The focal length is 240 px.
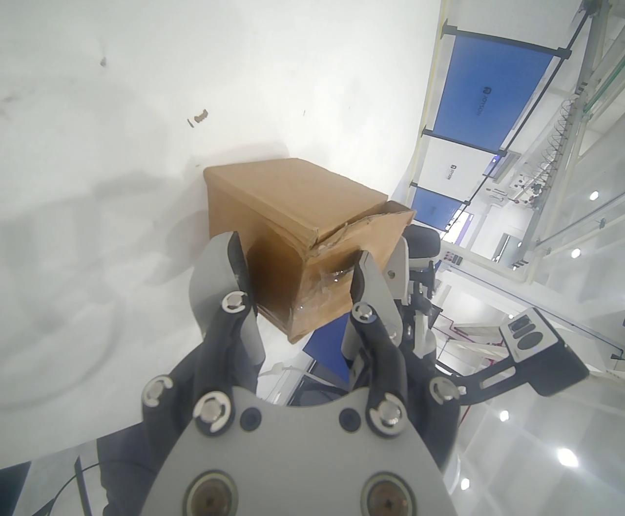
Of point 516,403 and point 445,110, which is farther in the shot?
point 516,403

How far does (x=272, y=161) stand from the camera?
0.160m

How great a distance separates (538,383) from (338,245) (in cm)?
17.0

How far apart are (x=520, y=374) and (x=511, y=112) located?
12.234ft

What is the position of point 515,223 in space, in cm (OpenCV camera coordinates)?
(500.3, -80.9, 526.8)

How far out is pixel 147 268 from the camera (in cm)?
12.7

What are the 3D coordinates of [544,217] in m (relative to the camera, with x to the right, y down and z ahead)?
(5.157, -0.870, 4.675)

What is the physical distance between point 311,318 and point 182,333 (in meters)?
0.108

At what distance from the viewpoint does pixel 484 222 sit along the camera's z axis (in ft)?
18.621

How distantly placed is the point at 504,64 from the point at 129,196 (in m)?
3.582

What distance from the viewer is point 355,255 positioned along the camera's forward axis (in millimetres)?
130

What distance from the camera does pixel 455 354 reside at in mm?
6493

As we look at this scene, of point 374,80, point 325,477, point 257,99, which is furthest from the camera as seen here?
point 374,80

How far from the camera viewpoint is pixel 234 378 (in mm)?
71

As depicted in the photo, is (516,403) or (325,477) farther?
(516,403)

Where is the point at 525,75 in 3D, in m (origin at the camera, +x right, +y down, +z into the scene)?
(2.262, -1.865, 2.126)

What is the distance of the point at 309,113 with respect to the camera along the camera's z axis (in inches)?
7.05

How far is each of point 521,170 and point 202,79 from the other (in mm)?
6778

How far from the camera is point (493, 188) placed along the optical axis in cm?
541.6

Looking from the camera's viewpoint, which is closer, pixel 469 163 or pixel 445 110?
pixel 445 110

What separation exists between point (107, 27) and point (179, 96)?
3.3 cm

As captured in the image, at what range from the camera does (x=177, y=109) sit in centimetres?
10.1

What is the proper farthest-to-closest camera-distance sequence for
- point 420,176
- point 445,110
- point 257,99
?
point 420,176 > point 445,110 > point 257,99
